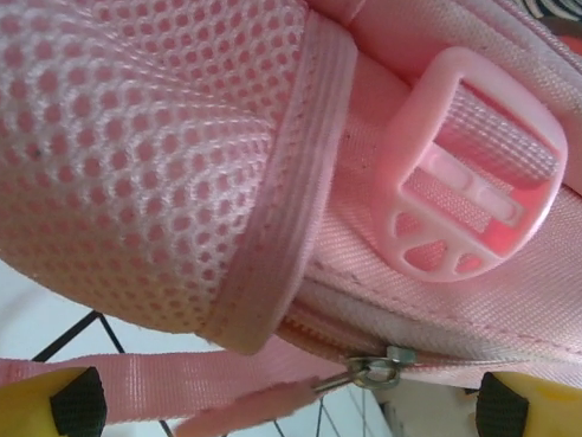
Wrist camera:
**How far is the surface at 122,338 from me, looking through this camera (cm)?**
It's 21.3 cm away.

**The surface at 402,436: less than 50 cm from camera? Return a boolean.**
False

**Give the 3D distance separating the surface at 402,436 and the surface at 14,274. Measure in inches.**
Around 26.5 in, point to point.

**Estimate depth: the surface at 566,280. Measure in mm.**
100 mm or so.

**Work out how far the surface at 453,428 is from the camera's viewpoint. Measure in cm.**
Roughly 73.4 cm.

